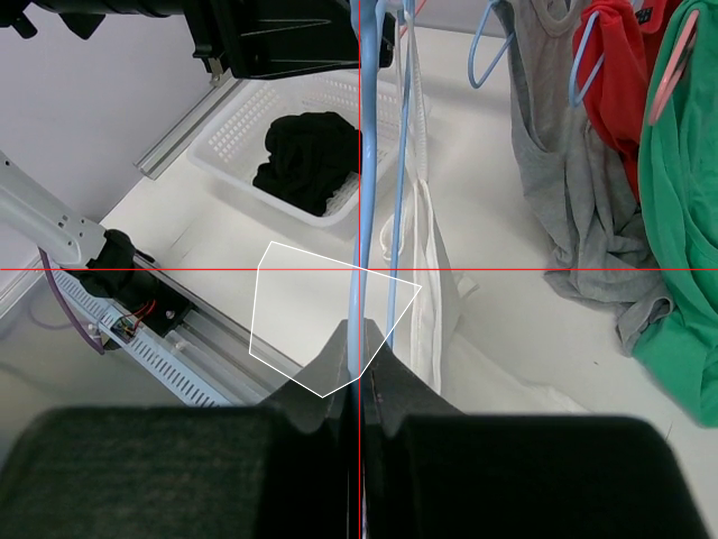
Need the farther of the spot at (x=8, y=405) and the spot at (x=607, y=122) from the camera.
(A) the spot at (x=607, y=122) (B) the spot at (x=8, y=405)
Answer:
(B)
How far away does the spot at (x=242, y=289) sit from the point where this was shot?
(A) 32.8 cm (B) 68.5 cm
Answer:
(B)
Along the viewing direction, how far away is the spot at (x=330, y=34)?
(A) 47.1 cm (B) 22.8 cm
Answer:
(B)
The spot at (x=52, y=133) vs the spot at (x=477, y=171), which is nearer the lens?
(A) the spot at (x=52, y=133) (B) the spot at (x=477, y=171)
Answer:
(B)
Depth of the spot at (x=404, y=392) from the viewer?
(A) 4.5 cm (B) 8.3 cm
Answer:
(B)
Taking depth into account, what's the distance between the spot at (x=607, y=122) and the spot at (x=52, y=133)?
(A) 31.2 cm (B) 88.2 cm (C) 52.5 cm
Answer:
(B)
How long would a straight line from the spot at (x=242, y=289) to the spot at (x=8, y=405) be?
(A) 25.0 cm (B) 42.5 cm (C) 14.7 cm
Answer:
(B)
